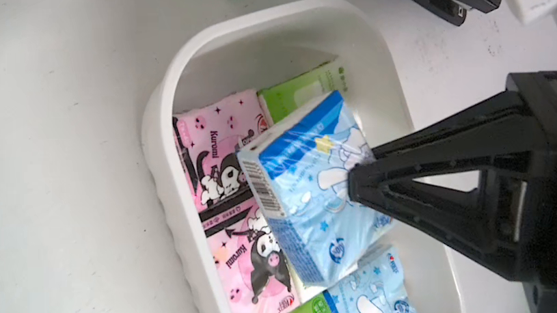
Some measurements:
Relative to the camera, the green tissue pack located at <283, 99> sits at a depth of 0.281 m.
